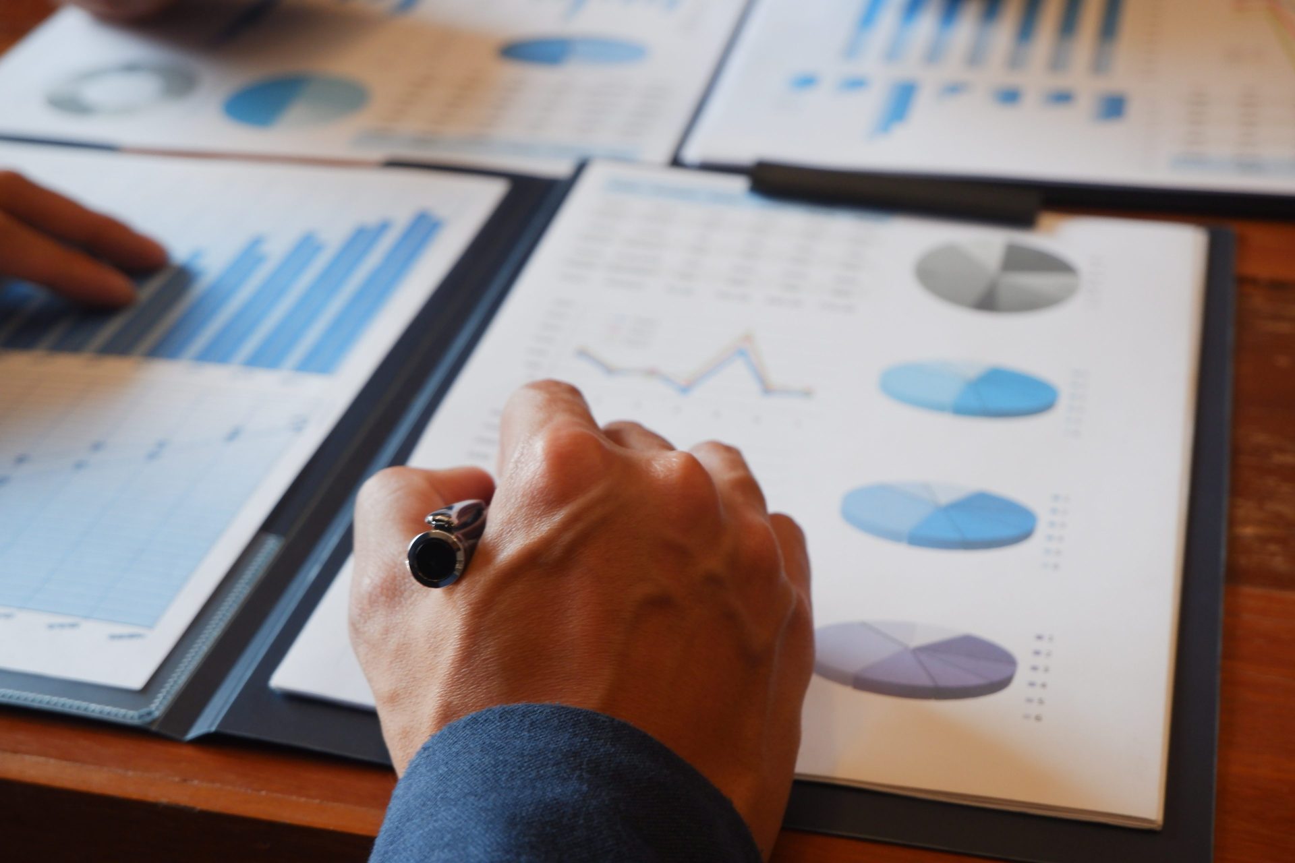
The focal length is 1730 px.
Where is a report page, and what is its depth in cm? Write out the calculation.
Pixel: (895, 461)
Edge pixels: (533, 260), (1173, 623)
Apparent span = √((1173 - 533)² + (623 - 260)²) = 736 px
Physical span ≈ 20.4 cm
Distance from the camera = focal length · physical span / apparent span = 1730 · 20.4 / 736 = 48.0 cm
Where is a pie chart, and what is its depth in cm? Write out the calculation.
Pixel: (912, 660)
Edge pixels: (816, 650), (1016, 671)
Apparent span = √((1016 - 816)² + (671 - 650)²) = 201 px
Physical span ≈ 4.9 cm
Distance from the camera = focal length · physical span / apparent span = 1730 · 4.9 / 201 = 42.2 cm
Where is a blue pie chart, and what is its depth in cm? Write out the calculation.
Pixel: (937, 516)
Edge pixels: (841, 506), (1035, 524)
Apparent span = √((1035 - 841)² + (524 - 506)²) = 195 px
Physical span ≈ 5.1 cm
Distance from the camera = focal length · physical span / apparent span = 1730 · 5.1 / 195 = 45.2 cm
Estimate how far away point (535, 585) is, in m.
0.395
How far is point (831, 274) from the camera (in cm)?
53.8
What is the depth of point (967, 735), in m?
0.408
